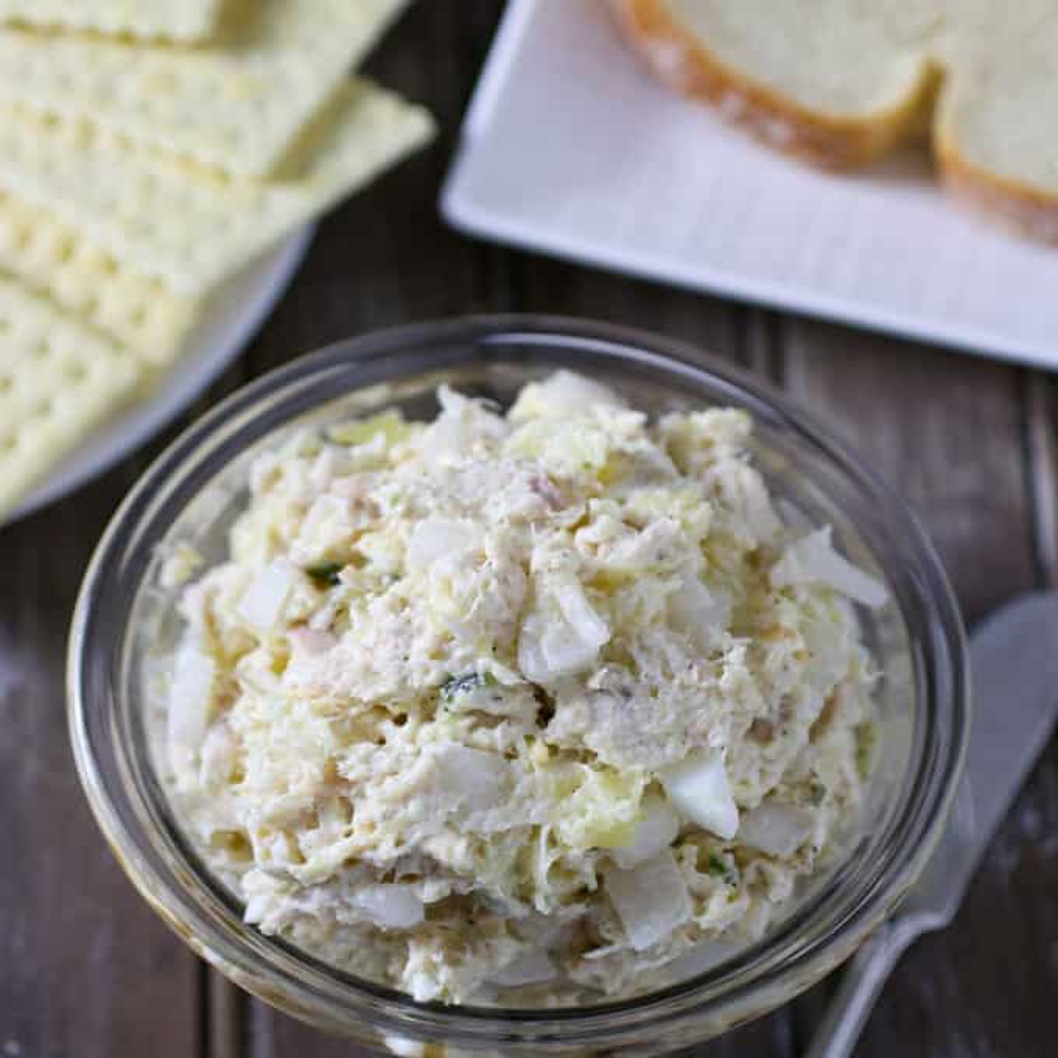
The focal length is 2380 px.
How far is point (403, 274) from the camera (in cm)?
46.8
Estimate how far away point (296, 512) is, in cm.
34.7
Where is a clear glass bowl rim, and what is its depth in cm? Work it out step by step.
Location: (391, 1005)
Endpoints: (80, 601), (938, 831)
Span in the image = sqrt((938 - 80)^2 + (831 - 601)^2) = 888 px
Actual span ≈ 13.1 cm
Distance = focal length * actual span / span in the image = 2380 * 13.1 / 888 = 35.1 cm
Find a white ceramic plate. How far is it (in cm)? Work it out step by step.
Location: (185, 372)
Endpoints: (14, 518), (313, 226)
Span in the image = sqrt((313 - 14)^2 + (518 - 226)^2) = 418 px
Actual span ≈ 7.5 cm
Distance = focal length * actual span / span in the image = 2380 * 7.5 / 418 = 42.7 cm
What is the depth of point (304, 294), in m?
0.464
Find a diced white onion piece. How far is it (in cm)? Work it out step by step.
Location: (826, 570)
Endpoints: (784, 554), (887, 595)
Span in the image = sqrt((887 - 784)^2 + (595 - 554)^2) = 111 px
Actual span ≈ 1.6 cm
Distance = focal length * actual span / span in the image = 2380 * 1.6 / 111 = 34.3 cm
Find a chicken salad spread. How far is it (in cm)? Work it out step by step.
Location: (518, 696)
Endpoints: (164, 714), (873, 677)
Span in the image = sqrt((873 - 164)^2 + (714 - 677)^2) = 710 px
Actual span ≈ 9.7 cm
Distance = focal length * actual span / span in the image = 2380 * 9.7 / 710 = 32.5 cm
